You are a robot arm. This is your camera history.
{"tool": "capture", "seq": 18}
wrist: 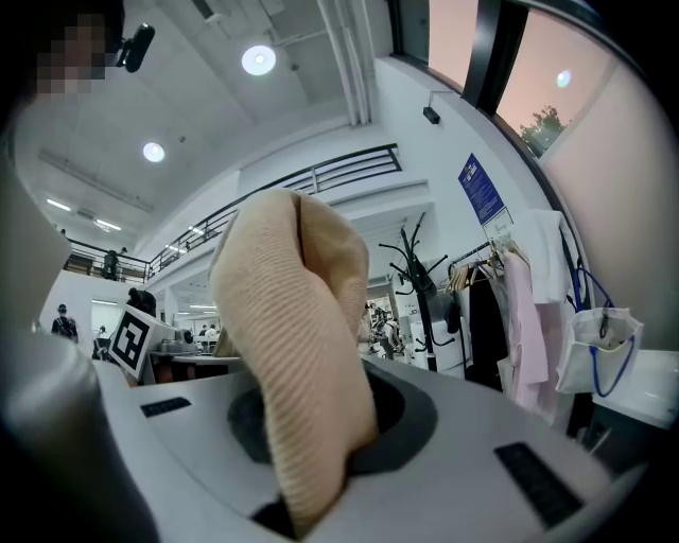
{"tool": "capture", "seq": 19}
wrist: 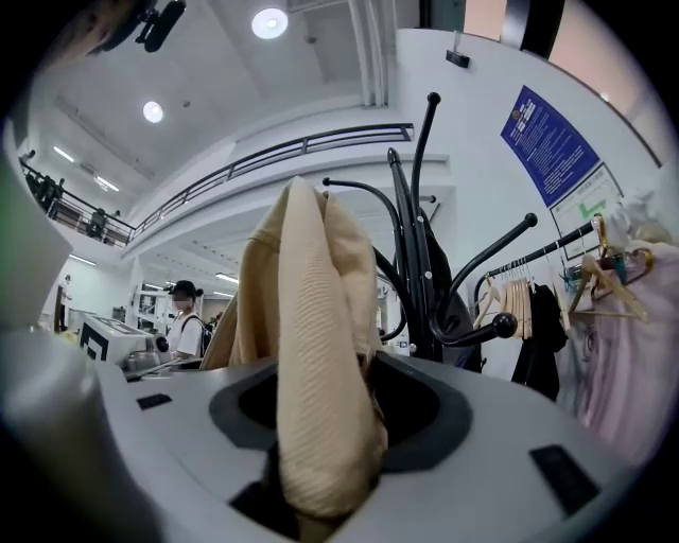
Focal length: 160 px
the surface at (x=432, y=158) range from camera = 1.10 m
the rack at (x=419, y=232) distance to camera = 0.24 m
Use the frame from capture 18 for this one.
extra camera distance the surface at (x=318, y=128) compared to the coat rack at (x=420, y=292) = 1.80 m
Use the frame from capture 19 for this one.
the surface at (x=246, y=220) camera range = 1.56 m
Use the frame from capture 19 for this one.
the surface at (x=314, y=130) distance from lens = 2.07 m
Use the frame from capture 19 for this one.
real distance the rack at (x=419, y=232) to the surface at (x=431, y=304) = 0.11 m
